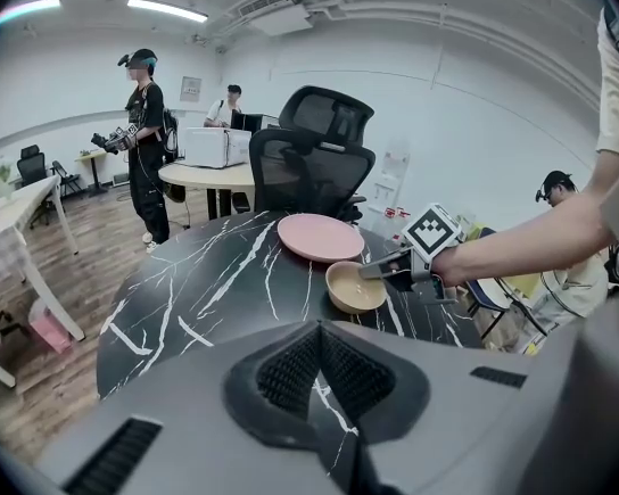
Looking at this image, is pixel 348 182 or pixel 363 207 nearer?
pixel 348 182

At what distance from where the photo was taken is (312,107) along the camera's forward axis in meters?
0.451

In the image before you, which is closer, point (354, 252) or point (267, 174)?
point (354, 252)

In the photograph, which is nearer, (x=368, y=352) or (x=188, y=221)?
(x=368, y=352)

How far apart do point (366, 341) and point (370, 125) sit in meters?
2.440

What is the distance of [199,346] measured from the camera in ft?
0.666

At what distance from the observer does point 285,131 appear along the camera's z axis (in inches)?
18.56

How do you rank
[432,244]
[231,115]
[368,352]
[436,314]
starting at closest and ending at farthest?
1. [368,352]
2. [432,244]
3. [436,314]
4. [231,115]

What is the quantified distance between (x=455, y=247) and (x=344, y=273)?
0.688ft

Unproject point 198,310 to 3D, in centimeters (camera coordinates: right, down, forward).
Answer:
(-18.2, 10.4, 24.9)

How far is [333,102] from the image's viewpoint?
0.424m

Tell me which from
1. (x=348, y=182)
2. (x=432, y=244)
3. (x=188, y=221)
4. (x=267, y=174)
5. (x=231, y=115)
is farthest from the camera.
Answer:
(x=188, y=221)

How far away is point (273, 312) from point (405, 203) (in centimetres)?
220.1

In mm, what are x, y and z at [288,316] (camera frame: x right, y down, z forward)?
(-35, 117, 277)

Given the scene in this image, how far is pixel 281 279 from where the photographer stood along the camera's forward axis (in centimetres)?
34.9

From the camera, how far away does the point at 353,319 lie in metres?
0.295

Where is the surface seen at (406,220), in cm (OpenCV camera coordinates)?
(119.1, -32.9, 191.4)

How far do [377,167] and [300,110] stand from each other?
1.756 metres

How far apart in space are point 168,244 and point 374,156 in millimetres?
793

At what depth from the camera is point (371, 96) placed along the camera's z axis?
1.628 metres

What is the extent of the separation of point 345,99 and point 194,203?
2.539 meters

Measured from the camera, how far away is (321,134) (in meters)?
0.495

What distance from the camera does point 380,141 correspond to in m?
1.813
